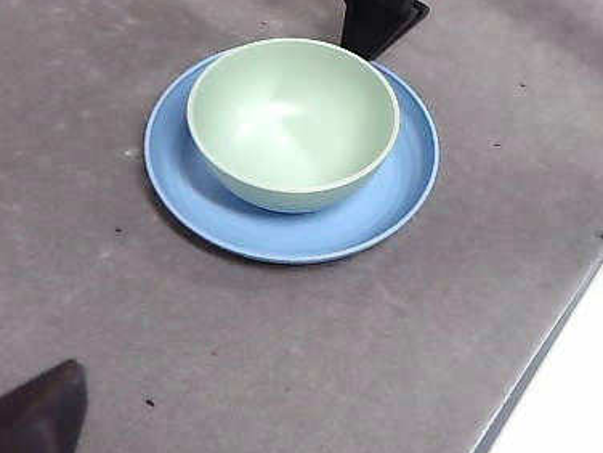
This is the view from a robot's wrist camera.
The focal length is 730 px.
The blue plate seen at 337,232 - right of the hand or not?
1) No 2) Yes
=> 1
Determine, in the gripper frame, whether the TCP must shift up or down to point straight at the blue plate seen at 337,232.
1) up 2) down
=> 2
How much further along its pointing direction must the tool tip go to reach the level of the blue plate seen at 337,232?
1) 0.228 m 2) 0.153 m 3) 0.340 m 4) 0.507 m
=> 3
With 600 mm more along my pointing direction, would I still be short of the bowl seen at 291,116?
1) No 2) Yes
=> 1
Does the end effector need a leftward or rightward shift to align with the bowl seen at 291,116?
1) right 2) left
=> 2
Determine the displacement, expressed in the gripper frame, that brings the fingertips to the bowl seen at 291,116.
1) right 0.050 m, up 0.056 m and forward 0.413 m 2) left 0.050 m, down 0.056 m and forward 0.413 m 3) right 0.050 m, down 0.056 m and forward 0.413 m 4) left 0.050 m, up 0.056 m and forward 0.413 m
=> 2
